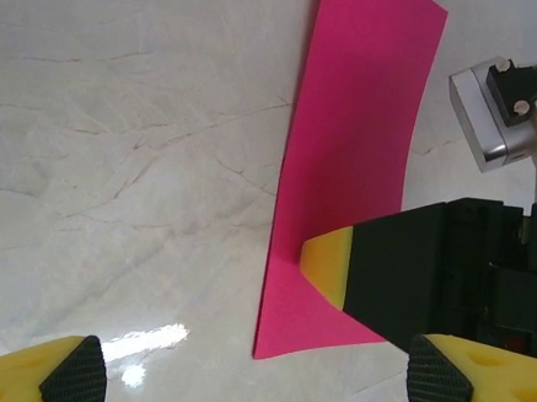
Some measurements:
<question>Relative to the gripper, where exactly is the pink paper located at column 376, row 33: left/right, above/below, ahead/behind?
1) 0.066 m to the right, 0.029 m up and 0.193 m forward
2) 0.066 m to the left, 0.029 m up and 0.193 m forward
3) 0.066 m to the left, 0.029 m down and 0.193 m forward
4) 0.066 m to the right, 0.029 m down and 0.193 m forward</question>
<answer>1</answer>
